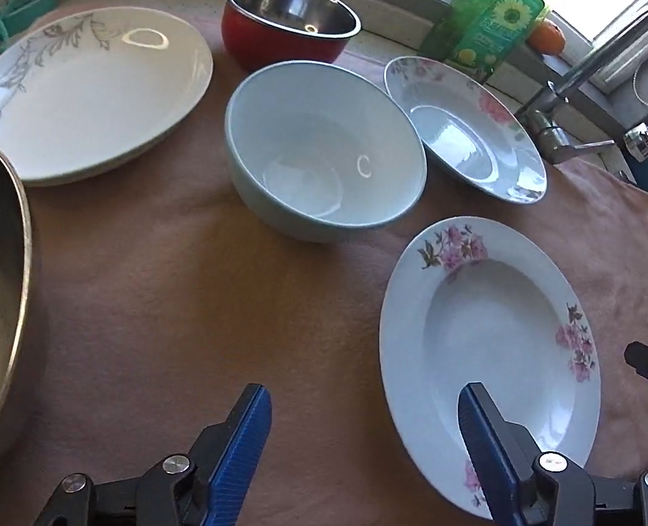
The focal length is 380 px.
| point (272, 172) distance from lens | 7.8in |
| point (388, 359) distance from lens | 6.9in |
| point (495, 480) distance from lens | 2.7in |
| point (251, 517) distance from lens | 5.7in |
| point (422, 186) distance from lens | 7.5in |
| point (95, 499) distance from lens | 2.4in |
